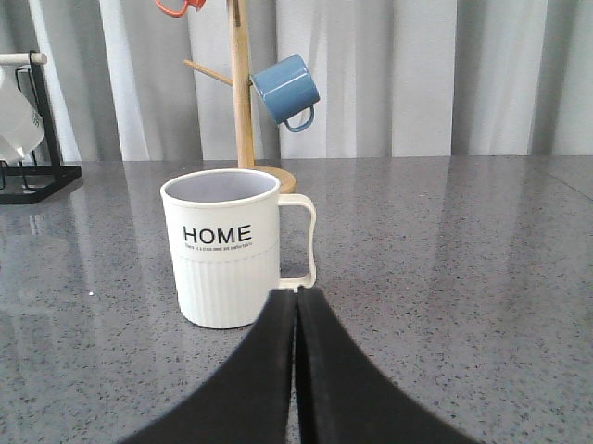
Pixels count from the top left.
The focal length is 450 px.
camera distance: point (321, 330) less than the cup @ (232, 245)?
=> yes
